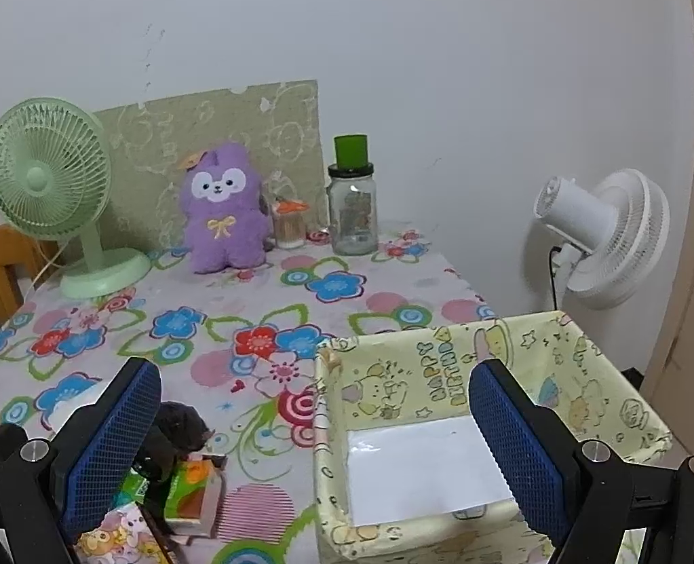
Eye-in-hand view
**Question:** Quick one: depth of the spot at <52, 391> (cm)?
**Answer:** 37.1

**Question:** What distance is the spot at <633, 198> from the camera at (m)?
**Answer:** 0.636

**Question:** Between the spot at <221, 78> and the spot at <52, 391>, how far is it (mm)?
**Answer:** 564

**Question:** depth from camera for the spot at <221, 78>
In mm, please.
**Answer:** 642

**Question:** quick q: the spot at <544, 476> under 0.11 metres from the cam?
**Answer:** Yes.

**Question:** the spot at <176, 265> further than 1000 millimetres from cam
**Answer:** No.

